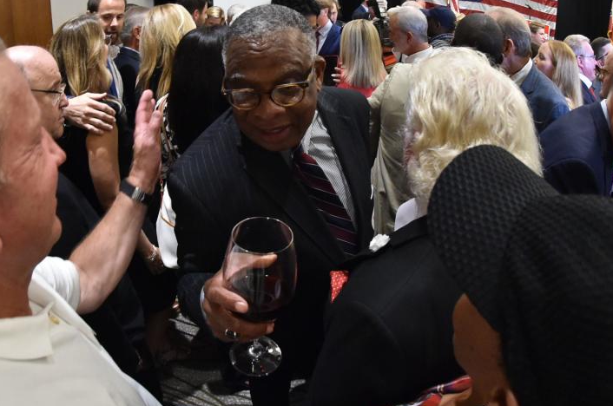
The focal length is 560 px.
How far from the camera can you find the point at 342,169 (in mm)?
1946

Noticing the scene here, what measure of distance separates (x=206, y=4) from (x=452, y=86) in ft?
17.0

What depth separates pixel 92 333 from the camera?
3.77 ft

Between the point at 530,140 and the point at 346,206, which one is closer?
the point at 530,140

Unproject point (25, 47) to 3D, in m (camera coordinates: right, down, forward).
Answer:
(-0.91, -0.51, 1.78)

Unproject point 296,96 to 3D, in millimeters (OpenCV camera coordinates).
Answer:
(-30, -323, 1694)

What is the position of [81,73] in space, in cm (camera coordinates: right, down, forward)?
(-101, -58, 246)

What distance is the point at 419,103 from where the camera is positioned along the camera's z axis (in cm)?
148

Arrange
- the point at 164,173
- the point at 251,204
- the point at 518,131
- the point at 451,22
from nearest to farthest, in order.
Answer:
the point at 518,131 → the point at 251,204 → the point at 164,173 → the point at 451,22

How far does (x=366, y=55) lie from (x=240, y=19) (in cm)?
224

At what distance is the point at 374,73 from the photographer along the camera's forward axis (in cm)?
390

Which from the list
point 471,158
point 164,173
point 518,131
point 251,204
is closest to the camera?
point 471,158

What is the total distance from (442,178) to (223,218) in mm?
978

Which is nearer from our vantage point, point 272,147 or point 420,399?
point 420,399

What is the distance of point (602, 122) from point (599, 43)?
5.47 metres

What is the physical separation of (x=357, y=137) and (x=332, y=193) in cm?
31

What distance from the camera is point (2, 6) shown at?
2446 millimetres

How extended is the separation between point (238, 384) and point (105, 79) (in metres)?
1.60

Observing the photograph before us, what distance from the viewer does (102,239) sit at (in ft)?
4.93

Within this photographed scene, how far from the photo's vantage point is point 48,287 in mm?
1115

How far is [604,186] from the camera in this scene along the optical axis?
2383 mm

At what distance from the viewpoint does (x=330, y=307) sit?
1282 mm
